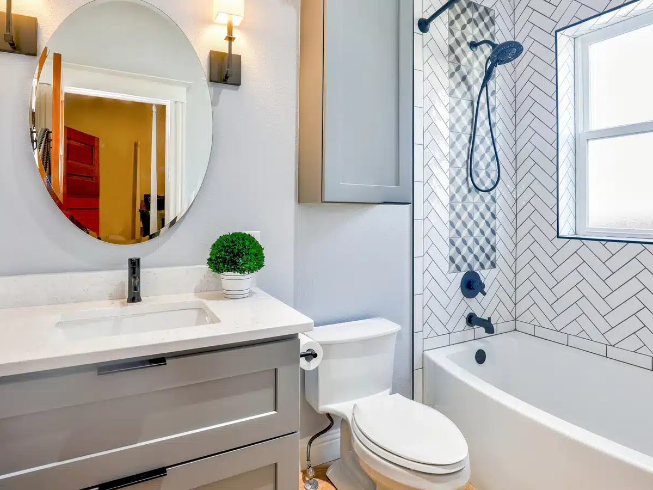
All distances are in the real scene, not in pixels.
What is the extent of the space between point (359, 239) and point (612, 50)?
5.68 ft

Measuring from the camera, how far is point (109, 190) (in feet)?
4.70

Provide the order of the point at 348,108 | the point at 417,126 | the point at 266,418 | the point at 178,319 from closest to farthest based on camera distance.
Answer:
1. the point at 266,418
2. the point at 178,319
3. the point at 348,108
4. the point at 417,126

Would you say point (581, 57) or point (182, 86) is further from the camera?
point (581, 57)

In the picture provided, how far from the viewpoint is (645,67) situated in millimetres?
2051

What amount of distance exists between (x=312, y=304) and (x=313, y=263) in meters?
0.19

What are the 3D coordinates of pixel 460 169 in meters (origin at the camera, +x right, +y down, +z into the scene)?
(0.75, -0.42, 2.27)

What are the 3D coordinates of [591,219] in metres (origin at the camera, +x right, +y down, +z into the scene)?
(1.49, -0.14, 2.29)

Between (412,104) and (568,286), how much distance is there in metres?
1.30

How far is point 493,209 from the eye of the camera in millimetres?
2411

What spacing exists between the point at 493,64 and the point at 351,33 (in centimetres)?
91

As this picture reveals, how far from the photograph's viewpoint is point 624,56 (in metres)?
2.14

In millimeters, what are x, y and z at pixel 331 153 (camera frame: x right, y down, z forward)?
(18, -365, 1613)

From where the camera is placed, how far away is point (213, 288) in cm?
159

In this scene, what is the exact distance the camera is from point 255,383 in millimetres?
1122

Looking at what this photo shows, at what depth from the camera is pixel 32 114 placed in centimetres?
130

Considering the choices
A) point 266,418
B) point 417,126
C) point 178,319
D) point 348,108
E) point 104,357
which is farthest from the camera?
point 417,126

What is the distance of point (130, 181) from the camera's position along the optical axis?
1.47 meters

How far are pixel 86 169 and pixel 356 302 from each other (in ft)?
4.17

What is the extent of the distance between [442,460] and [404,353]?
862 millimetres

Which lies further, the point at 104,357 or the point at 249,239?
the point at 249,239

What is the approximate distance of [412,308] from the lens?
2.13 meters

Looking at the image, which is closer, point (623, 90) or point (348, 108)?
point (348, 108)
